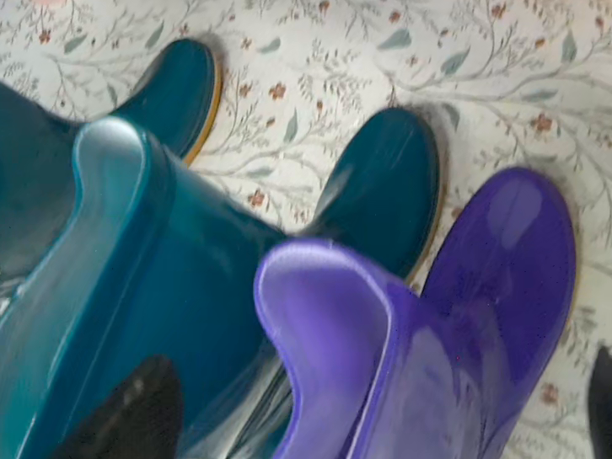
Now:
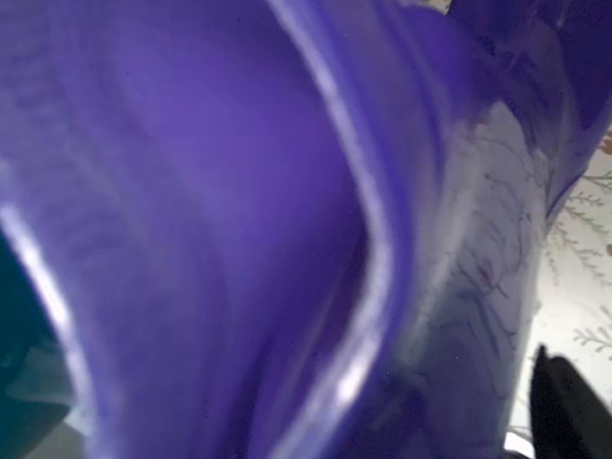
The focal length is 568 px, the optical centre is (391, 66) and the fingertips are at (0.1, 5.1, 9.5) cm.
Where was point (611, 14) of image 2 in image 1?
[534, 290]
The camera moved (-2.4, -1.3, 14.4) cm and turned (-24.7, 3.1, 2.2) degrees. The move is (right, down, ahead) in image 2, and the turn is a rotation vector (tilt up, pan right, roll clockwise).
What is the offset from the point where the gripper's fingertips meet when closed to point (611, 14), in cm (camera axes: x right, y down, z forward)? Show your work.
Match in image 1: (534, 290)
Lens distortion: small
Without the rotation = (534, 290) rotated by (24.7, -3.1, -2.2) degrees = (496, 29)
Parallax in x = 496 - 611 = -115 px
Pixels from centre = 496 - 391 = 105 px
Depth = (focal length * move right - pixels from centre * move ahead) / parallax = (568 * (-2.4) - 105 * 14.4) / (-115) = (-1363.2 - 1512) / (-115) = -2875.2 / (-115) = 25.0 cm
Right of the camera ≈ 9.7 cm
Down from the camera ≈ -2.1 cm
Offset = (right, down, depth) - fingertips = (9.7, -2.1, 25.0) - (0.1, 5.1, 9.5) = (9.6, -7.2, 15.5) cm
If I closed now, would that point be between the fingertips? no
